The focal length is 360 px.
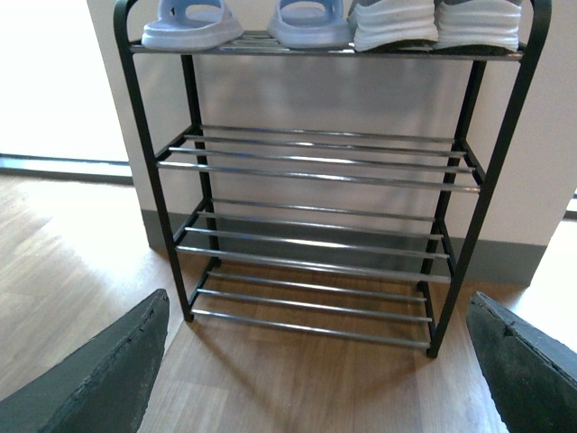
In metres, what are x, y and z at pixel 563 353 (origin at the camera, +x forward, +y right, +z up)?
(0.074, 0.057, -0.027)

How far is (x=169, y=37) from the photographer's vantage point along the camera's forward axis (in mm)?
437

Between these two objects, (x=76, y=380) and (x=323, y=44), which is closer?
(x=76, y=380)

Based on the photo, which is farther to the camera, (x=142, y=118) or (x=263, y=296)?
(x=263, y=296)

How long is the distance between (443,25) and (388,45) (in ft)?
0.194

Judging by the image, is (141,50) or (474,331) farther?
(141,50)

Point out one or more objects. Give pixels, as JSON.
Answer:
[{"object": "pale wall", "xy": [361, 90]}]

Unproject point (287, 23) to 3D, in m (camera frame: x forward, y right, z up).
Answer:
(0.449, -0.002, 0.248)

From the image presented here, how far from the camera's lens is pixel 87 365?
68mm

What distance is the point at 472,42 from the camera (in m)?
0.369

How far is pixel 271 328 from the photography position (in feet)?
2.416

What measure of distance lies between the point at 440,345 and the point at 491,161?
0.386 metres

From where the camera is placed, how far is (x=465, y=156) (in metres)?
0.573

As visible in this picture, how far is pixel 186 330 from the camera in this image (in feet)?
2.407

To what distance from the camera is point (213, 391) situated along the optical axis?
625 millimetres

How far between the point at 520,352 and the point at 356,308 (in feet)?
2.385

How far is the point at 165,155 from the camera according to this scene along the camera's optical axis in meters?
0.604
